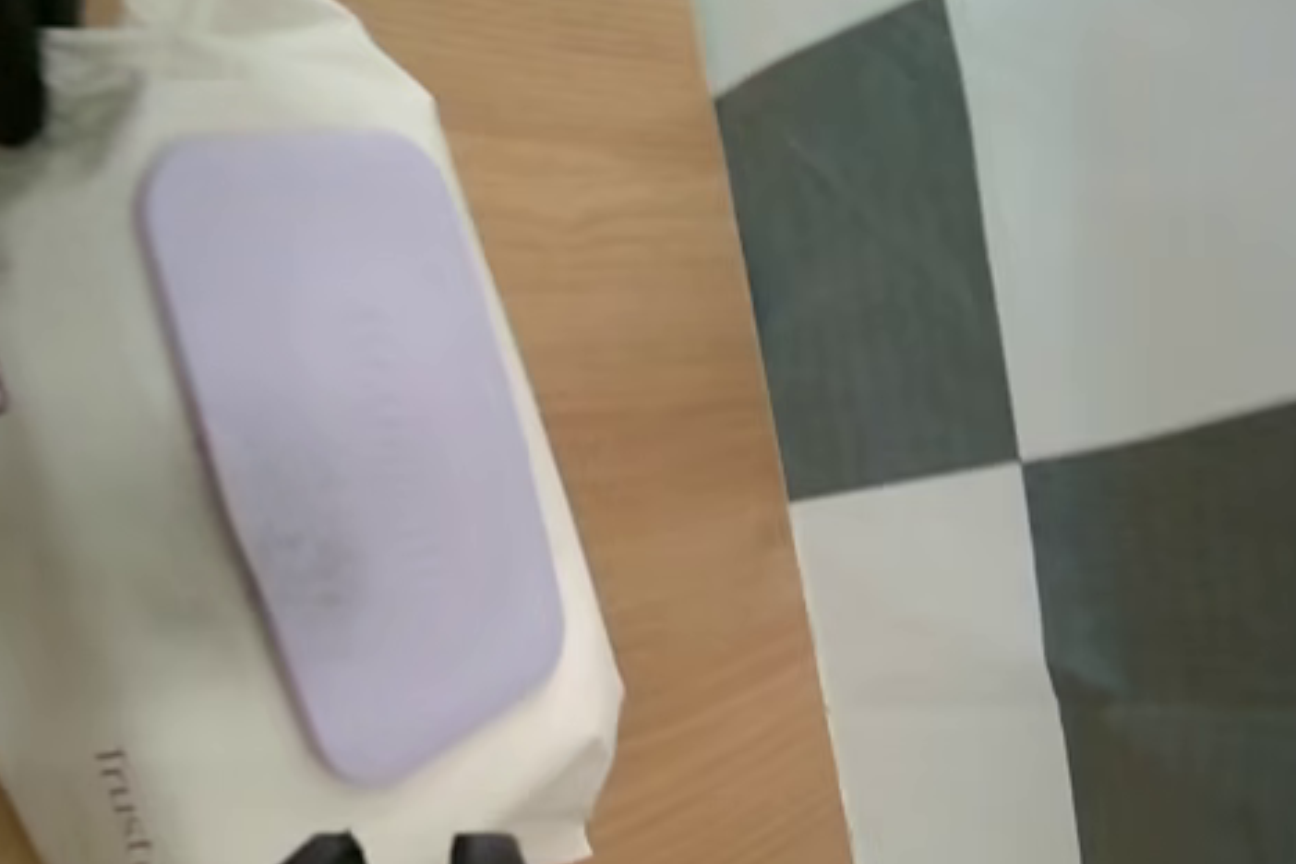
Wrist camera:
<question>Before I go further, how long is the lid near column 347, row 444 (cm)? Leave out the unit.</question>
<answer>11.5</answer>
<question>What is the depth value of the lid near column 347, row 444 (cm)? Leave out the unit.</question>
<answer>19.1</answer>
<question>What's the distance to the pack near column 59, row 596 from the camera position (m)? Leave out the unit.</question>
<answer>0.176</answer>
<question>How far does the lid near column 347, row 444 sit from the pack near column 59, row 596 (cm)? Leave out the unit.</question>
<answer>5.4</answer>
